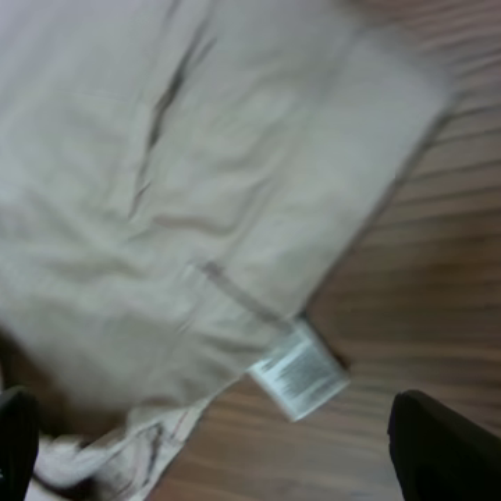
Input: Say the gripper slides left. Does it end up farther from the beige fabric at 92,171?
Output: No.
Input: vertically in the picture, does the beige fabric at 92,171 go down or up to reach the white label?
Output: Down.
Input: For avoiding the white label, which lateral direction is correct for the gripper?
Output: Left.
